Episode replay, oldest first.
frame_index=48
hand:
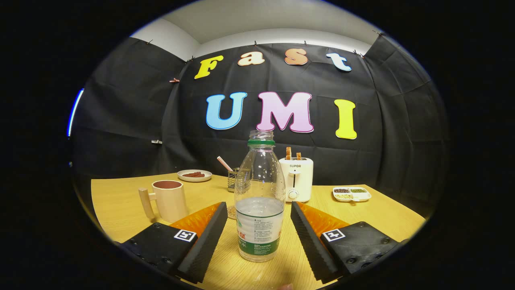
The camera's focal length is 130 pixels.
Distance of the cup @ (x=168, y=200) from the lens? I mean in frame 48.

Approx. 219 millimeters

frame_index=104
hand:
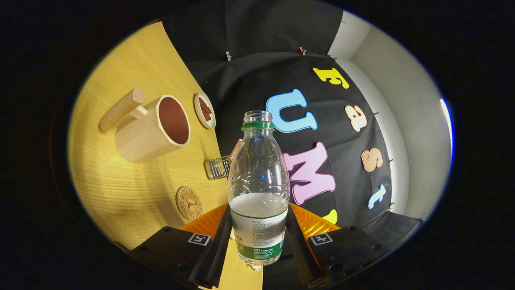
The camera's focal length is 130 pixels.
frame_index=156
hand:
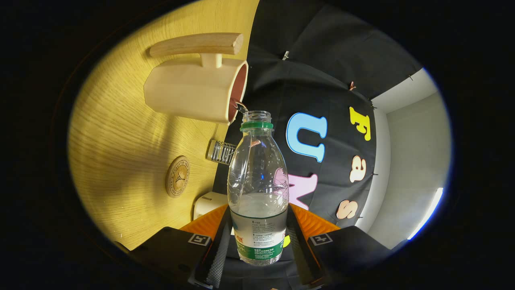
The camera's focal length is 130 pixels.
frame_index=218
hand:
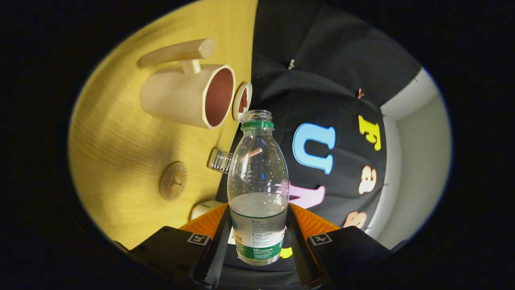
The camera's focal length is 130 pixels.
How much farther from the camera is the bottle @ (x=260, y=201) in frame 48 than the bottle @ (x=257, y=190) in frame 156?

24 millimeters

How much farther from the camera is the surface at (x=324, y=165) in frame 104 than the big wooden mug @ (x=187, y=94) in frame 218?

643 millimeters

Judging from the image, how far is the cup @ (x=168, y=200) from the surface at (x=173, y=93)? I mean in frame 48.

Approx. 1326 millimeters

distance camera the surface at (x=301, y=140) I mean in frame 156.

Approx. 777 millimeters

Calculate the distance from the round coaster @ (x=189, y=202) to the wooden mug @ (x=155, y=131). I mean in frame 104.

Approx. 220 millimeters

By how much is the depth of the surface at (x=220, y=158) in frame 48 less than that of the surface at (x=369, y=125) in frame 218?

459 millimeters

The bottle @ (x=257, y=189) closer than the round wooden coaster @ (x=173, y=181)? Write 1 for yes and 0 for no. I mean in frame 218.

1

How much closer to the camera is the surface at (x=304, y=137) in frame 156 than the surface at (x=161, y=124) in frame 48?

187 millimeters

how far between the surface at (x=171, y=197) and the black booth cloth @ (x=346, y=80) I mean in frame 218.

Approx. 1381 millimeters

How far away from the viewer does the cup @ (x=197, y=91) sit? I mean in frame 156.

Approx. 97 millimeters

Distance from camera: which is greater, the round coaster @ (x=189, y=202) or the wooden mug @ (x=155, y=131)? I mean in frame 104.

The round coaster

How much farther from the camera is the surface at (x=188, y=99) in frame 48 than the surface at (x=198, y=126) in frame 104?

443 millimeters

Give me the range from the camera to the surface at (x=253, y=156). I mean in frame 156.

Approx. 108 millimeters

